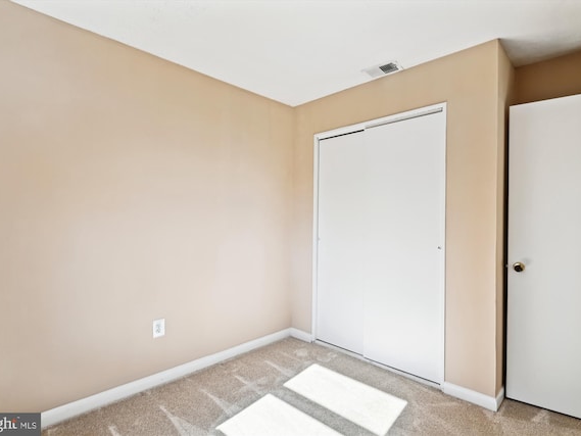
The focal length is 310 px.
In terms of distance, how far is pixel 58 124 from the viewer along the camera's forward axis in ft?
6.43

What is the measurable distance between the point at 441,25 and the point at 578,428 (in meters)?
2.61

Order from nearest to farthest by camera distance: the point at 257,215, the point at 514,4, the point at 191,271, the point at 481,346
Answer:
the point at 514,4, the point at 481,346, the point at 191,271, the point at 257,215

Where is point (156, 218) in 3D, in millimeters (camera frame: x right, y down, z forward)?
(-1001, 1, 2386)

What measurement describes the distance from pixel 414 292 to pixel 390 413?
0.87 m

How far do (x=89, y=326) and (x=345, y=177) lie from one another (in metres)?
2.33

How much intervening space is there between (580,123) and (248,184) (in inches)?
98.4

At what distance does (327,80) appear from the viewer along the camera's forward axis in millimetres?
2758

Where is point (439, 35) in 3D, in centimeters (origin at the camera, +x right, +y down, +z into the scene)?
(98, -120, 204)

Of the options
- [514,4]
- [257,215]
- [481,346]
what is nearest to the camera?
[514,4]

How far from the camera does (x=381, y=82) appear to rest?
268 centimetres

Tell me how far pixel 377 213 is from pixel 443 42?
1.34 metres

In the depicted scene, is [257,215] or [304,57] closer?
[304,57]

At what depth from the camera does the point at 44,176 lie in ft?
6.27

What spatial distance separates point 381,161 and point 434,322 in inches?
53.1

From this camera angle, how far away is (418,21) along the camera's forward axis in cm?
191

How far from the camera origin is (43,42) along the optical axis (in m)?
1.90

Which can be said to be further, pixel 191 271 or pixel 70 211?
pixel 191 271

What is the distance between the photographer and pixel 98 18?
1.94 metres

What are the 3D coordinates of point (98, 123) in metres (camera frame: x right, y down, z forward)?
(-1.27, -0.63, 2.11)

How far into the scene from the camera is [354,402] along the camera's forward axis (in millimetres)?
2145

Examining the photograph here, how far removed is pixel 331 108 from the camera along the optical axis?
10.2 ft

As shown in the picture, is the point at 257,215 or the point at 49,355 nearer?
the point at 49,355
